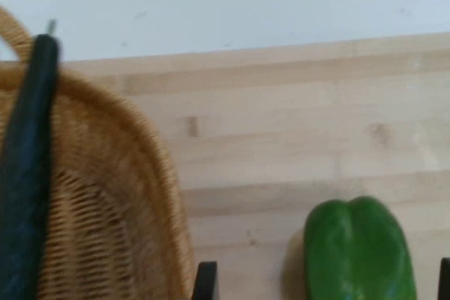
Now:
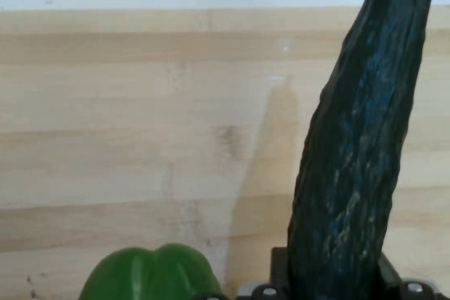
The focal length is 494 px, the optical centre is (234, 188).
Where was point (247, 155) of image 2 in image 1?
[395, 144]
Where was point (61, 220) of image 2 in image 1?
[263, 194]
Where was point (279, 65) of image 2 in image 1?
[412, 77]
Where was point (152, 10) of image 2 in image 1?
[308, 44]
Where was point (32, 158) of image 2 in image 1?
[237, 152]
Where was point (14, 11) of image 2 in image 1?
[210, 52]
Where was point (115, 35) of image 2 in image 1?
[284, 64]
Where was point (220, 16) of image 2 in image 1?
[361, 45]
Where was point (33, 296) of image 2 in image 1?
[252, 243]
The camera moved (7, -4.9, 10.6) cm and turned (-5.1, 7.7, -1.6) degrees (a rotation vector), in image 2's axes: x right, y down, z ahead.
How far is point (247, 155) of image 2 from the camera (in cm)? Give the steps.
Match in image 1: (395, 144)
Lens distortion: small
Corrected for the turn = (395, 144) rotated by (5.1, -7.7, 1.6) degrees = (327, 105)
Disparity in x = 327 − 247 = 80 px
Pixels from centre = 327 − 234 = 93 px
Depth = (focal length × move right − pixels from centre × move ahead) ÷ disparity = (494 × 7 − 93 × 10.6) ÷ 80 = (3458 − 985.8) ÷ 80 = 2472.2 ÷ 80 = 30.9 cm
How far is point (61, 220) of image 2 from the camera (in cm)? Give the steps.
Match in image 1: (263, 194)
Lens distortion: small
Corrected for the turn = (263, 194) rotated by (5.1, -7.7, 1.6) degrees = (197, 150)
Disparity in x = 197 − 61 = 136 px
Pixels from centre = 197 − 234 = -37 px
Depth = (focal length × move right − pixels from centre × move ahead) ÷ disparity = (494 × 7 − (-37) × 10.6) ÷ 136 = (3458 − (-392.2)) ÷ 136 = 3850.2 ÷ 136 = 28.3 cm
